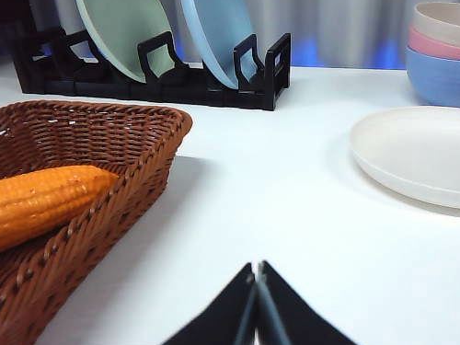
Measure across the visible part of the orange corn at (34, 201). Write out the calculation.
Physical size: about 4.5 cm
Edge pixels: (26, 173), (44, 233)
Size in pixels = sqrt((44 - 26)^2 + (233 - 173)^2) = 63 px
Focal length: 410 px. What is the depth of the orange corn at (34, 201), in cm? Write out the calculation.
Depth = focal length * physical size / size in pixels = 410 * 4.5 / 63 = 29.3 cm
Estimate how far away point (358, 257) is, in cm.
30.7
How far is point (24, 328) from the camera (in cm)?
22.4
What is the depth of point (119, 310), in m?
0.268
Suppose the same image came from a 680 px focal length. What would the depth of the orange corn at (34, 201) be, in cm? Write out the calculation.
Depth = focal length * physical size / size in pixels = 680 * 4.5 / 63 = 48.6 cm
